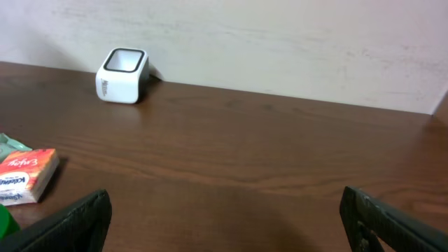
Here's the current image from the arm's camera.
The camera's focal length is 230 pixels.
How far away is the red packet from the hand's fingertips (centimeters)? 28.8 cm
